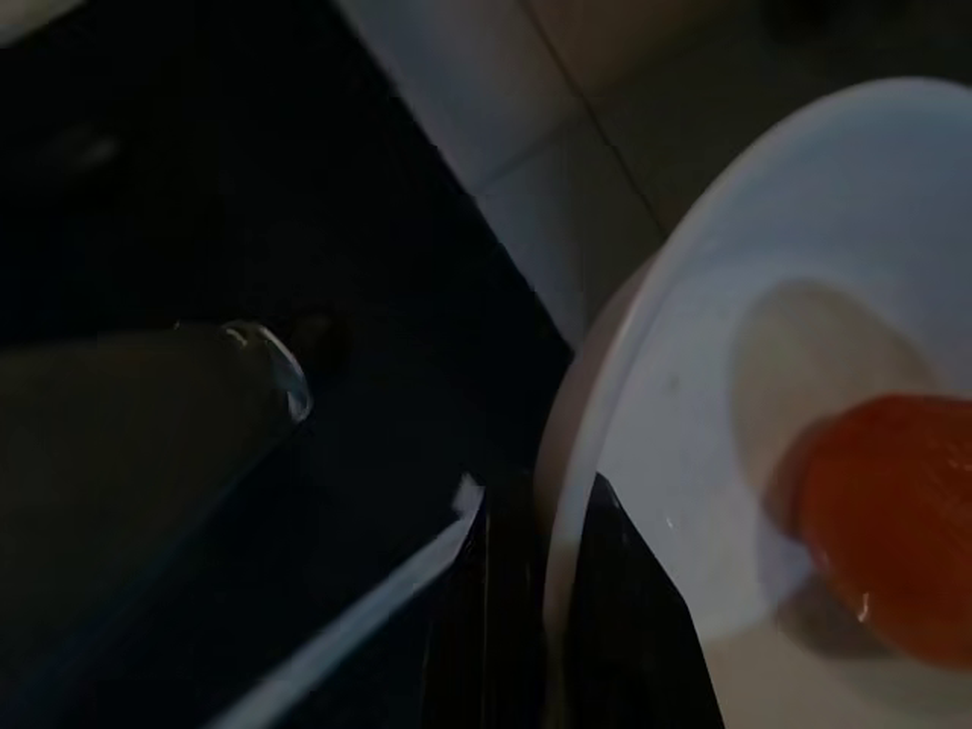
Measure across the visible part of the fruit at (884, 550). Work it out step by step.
Actual size ≈ 4.8 cm
Edges: (884, 397), (884, 638)
Size in pixels = 638 − 397 = 241 px
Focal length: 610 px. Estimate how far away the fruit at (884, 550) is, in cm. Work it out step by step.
Distance from the camera = focal length × actual size / size in pixels = 610 × 4.8 / 241 = 12.1 cm
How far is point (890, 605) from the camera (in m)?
0.118
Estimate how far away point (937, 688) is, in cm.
13.4
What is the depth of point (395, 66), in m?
0.627
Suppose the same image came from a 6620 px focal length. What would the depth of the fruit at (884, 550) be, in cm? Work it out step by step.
Distance from the camera = focal length × actual size / size in pixels = 6620 × 4.8 / 241 = 131.9 cm
